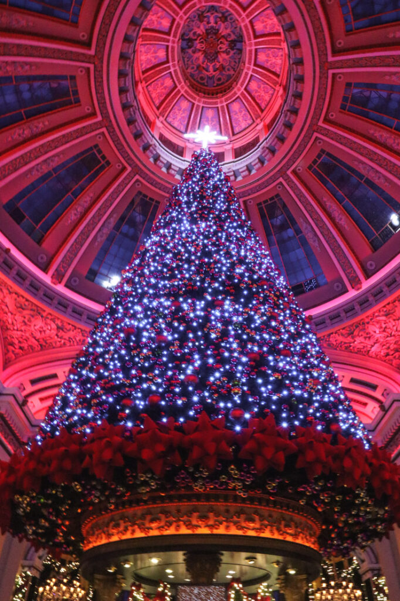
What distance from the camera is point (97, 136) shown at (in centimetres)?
1395

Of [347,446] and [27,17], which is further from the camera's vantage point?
[27,17]

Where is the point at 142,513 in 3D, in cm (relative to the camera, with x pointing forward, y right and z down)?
(394, -52, 193)

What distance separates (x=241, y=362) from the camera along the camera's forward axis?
14.9 feet

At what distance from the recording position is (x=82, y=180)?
571 inches

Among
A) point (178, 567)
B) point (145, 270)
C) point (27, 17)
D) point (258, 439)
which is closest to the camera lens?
point (258, 439)

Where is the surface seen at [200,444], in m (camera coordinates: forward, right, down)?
(3.39, 0.00, 1.12)

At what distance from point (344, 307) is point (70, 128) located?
9893mm

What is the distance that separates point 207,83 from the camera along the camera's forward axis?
55.0ft

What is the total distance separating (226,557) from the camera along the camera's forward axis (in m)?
3.90

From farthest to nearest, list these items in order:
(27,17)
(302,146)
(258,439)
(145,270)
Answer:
(302,146) > (27,17) > (145,270) > (258,439)

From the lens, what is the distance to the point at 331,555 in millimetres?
5191

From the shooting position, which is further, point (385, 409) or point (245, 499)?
point (385, 409)

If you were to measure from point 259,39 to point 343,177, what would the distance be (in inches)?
230

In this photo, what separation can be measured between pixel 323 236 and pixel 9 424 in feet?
36.1

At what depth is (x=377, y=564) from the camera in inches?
568

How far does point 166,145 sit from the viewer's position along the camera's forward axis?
1584 centimetres

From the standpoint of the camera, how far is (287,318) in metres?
5.28

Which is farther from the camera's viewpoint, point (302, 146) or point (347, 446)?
point (302, 146)

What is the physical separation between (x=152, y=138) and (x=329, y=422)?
1284cm

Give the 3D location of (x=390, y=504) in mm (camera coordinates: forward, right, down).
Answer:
(4137, 1810, 1938)

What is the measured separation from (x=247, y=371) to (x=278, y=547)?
5.24 ft

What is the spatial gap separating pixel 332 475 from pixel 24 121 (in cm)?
1222
